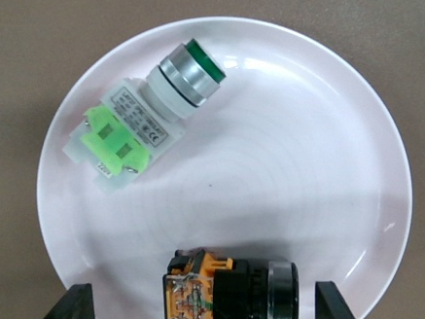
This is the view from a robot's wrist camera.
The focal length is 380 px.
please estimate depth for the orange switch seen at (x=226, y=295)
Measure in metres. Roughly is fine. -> About 0.19 m.
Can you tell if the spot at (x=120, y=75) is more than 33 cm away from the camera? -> no
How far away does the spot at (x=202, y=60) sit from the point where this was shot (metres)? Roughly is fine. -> Its depth is about 0.17 m.
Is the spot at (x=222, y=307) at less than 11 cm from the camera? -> no
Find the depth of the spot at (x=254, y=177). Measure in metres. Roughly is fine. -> Roughly 0.20 m.
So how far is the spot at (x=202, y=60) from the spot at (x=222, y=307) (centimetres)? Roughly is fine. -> About 12 cm apart.
